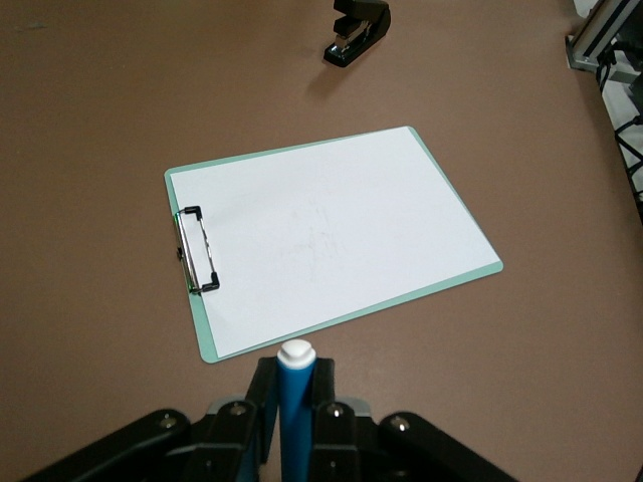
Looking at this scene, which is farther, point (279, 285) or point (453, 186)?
point (453, 186)

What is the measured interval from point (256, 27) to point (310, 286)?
0.44m

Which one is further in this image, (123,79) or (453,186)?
(123,79)

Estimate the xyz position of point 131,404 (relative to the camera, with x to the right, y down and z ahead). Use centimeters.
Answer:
(-14.9, 12.5, 29.8)

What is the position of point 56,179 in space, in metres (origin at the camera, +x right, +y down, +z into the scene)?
(-0.280, -0.067, 0.403)

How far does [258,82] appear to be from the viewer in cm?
52.1

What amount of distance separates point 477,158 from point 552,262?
15.7 centimetres

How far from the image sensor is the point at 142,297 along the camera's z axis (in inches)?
13.57

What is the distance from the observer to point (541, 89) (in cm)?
58.9

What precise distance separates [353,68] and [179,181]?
1.012ft

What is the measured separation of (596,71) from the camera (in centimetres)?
63.8

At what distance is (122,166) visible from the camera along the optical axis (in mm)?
421

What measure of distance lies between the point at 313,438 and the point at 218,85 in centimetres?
50.1

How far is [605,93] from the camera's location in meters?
0.61

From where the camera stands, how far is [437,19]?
0.67 meters

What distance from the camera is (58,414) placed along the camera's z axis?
0.949ft

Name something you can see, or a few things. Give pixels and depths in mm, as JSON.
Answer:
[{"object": "marker", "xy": [295, 407], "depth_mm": 148}]

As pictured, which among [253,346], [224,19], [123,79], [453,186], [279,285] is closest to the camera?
[253,346]
